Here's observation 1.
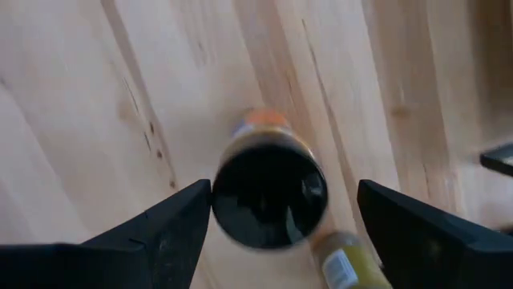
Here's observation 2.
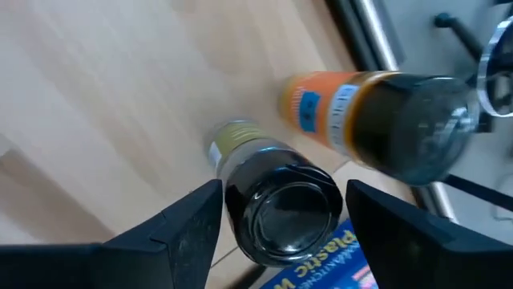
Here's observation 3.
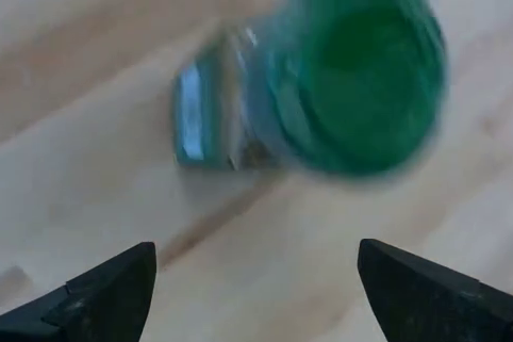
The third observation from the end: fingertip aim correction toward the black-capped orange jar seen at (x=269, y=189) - left: 0.3 inches, then up: 0.2 inches
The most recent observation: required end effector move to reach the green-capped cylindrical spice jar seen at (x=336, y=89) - right: 0.5 inches, then up: 2.0 inches, then back: 1.0 inches
